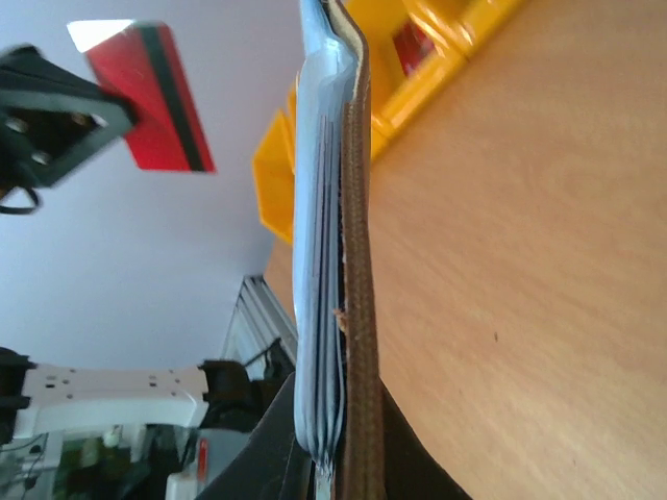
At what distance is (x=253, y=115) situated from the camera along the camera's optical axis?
0.731 m

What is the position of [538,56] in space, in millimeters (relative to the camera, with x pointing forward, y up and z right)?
(355, 167, 182)

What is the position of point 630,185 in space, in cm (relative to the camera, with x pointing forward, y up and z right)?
(28.1, 4.2, 20.8)

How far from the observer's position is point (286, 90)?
2.420 ft

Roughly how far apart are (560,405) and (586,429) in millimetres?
22

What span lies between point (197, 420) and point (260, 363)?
0.224m

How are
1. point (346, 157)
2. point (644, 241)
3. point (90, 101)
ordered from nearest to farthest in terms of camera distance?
1. point (346, 157)
2. point (90, 101)
3. point (644, 241)

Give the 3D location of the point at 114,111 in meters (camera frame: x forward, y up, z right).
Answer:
(0.220, 0.073, -0.117)

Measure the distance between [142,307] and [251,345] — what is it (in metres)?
0.226

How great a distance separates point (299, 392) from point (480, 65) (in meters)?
0.429

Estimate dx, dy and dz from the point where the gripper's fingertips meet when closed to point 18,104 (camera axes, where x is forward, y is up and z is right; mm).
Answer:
(119, 109, -166)

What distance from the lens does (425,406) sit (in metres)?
0.409

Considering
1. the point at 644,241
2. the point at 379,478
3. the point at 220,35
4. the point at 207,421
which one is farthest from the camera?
the point at 220,35

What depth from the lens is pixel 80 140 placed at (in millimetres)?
239

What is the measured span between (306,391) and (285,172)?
0.673m

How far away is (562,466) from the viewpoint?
29.4 centimetres

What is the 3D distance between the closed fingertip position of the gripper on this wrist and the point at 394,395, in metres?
0.383

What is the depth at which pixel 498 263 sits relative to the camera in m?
0.362

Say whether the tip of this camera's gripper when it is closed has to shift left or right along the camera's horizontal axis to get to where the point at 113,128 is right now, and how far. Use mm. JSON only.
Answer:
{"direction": "left", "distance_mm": 122}

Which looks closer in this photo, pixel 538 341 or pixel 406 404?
pixel 538 341

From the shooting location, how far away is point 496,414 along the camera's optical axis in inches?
13.51

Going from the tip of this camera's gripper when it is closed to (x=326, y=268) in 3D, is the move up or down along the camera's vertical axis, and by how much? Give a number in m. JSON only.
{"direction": "up", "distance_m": 0.030}

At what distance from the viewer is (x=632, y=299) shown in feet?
0.890

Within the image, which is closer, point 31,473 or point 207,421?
point 207,421

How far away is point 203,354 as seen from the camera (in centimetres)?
90.1

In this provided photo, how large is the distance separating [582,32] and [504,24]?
8.4 centimetres

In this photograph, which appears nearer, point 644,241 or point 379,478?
point 379,478
